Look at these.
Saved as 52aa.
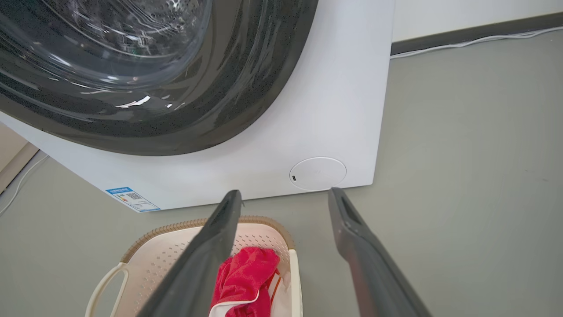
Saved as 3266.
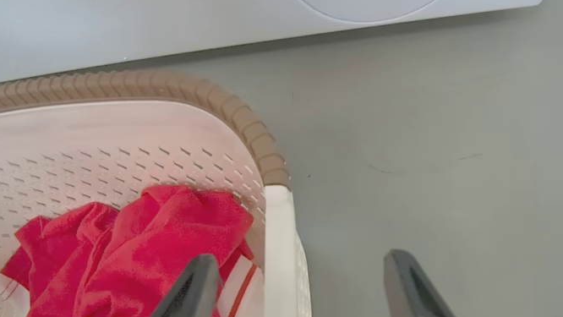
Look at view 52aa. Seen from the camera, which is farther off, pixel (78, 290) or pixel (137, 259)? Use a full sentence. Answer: Of pixel (78, 290) and pixel (137, 259), the camera is farther from pixel (78, 290).
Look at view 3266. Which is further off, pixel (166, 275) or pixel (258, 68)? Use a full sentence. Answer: Of pixel (166, 275) and pixel (258, 68), the one farther from the camera is pixel (258, 68).
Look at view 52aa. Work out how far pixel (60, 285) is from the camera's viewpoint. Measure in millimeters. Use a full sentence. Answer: The z-distance from the camera to pixel (60, 285) is 522 millimetres.
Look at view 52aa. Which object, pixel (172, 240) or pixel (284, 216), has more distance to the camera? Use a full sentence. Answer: Between pixel (284, 216) and pixel (172, 240), the one that lies farther from the camera is pixel (284, 216).
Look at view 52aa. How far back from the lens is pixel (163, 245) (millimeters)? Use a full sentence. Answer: Pixel (163, 245) has a depth from the camera of 379 millimetres.
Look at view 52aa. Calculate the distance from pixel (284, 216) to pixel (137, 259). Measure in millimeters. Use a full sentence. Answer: Pixel (284, 216) and pixel (137, 259) are 290 millimetres apart.
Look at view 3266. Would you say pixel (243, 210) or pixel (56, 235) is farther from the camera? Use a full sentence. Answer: Out of pixel (243, 210) and pixel (56, 235), the one further from the camera is pixel (56, 235).
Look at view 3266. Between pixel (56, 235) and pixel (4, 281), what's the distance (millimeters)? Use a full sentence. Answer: A straight line from pixel (56, 235) to pixel (4, 281) would be 73 millimetres long.
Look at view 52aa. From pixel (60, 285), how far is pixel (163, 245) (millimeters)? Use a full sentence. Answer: From pixel (60, 285) to pixel (163, 245) it is 416 millimetres.
